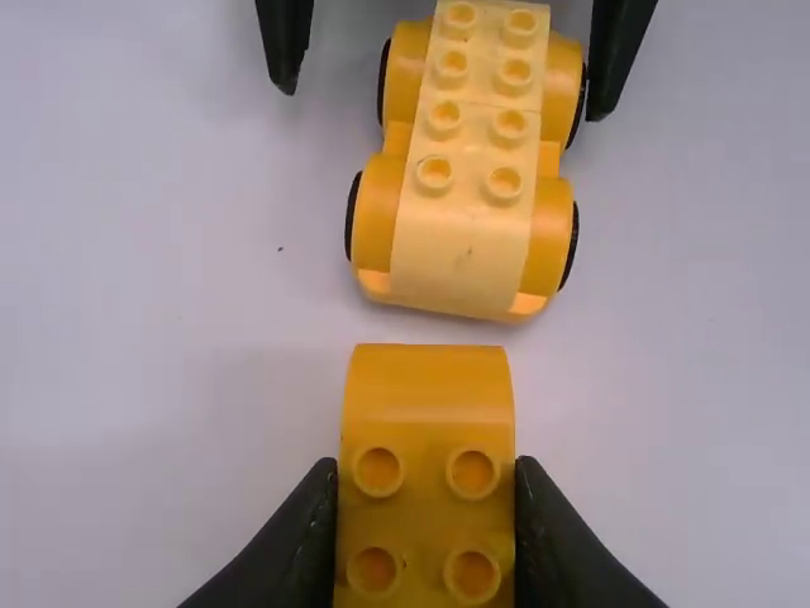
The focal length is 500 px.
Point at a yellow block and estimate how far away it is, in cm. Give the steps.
Location: (425, 469)
Endpoints: (339, 476), (513, 476)
Size in pixels = 513 − 339 = 174 px
Real size ≈ 3.0 cm
Distance from the camera = focal length × real size ÷ size in pixels = 500 × 3.0 ÷ 174 = 8.6 cm
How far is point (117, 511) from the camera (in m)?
0.13
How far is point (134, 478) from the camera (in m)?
0.13
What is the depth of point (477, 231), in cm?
11.6
